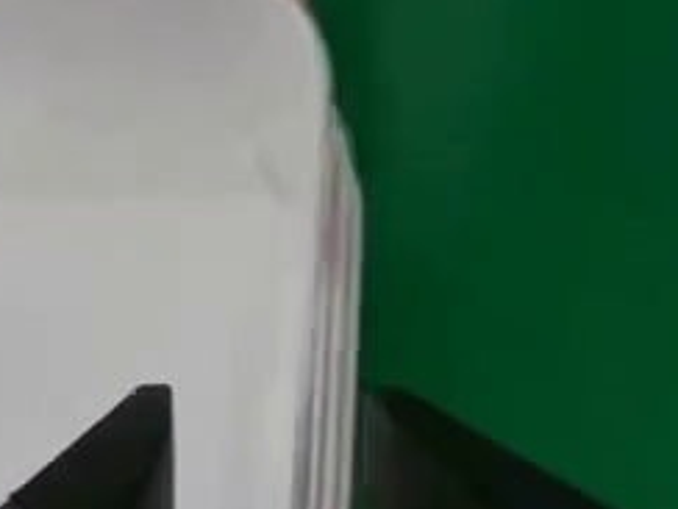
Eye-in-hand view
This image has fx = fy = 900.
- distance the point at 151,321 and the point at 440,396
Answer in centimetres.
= 22.6
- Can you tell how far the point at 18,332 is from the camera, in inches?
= 7.5
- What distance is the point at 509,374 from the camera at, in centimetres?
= 39.4
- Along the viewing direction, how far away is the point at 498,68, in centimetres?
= 43.8
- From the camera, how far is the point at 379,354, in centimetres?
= 40.2
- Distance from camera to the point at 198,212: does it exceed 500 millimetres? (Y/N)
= N
